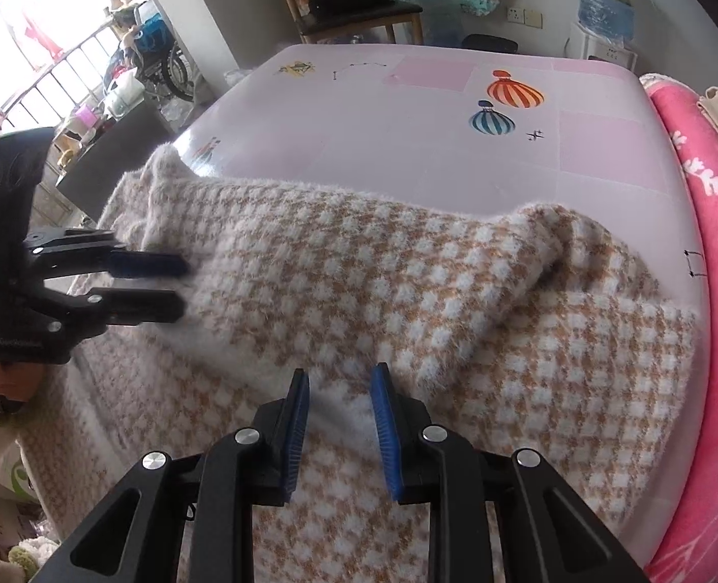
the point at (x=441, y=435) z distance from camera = 8 centimeters
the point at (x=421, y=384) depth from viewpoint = 12 centimeters
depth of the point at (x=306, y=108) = 30 centimeters
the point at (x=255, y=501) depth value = 6 centimeters
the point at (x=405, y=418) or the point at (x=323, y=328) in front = The point at (x=405, y=418)
